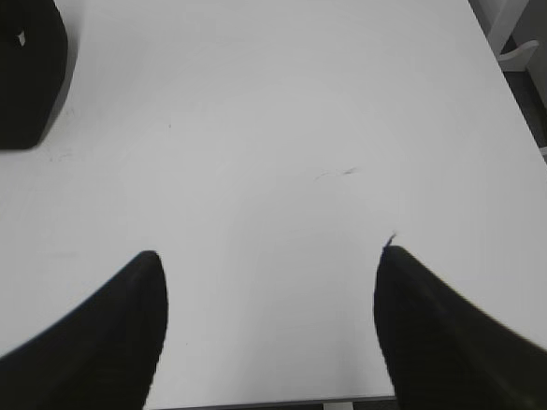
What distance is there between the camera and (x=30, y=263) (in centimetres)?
34.4

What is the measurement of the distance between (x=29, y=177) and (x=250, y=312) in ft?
0.706

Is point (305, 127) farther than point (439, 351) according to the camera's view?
Yes

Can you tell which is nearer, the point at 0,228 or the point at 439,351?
the point at 439,351

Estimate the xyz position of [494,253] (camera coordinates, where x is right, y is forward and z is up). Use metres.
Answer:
(0.170, 0.356, -0.037)

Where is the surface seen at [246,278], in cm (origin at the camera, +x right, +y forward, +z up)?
(-2.0, 34.2, -5.5)

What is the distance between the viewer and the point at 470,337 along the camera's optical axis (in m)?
0.079

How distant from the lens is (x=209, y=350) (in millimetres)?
316

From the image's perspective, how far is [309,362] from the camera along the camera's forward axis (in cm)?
31.3

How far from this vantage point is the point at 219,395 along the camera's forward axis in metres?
0.303

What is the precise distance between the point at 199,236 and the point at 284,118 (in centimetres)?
13.9

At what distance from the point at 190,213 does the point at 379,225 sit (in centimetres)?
15.1

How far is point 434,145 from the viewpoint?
0.407 m

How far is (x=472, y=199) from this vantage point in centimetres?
38.0

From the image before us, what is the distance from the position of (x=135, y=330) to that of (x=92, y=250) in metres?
0.277

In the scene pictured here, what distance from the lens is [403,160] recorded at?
15.68 inches

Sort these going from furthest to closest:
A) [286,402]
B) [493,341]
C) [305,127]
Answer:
[305,127] → [286,402] → [493,341]

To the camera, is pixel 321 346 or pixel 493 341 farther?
pixel 321 346

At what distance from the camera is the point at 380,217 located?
37.0cm

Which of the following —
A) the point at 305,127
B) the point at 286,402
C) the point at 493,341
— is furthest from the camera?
the point at 305,127

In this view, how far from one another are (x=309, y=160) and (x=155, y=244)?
14.6 centimetres

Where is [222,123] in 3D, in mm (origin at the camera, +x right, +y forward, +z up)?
(-47, 414, 74)

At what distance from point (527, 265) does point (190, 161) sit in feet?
0.921
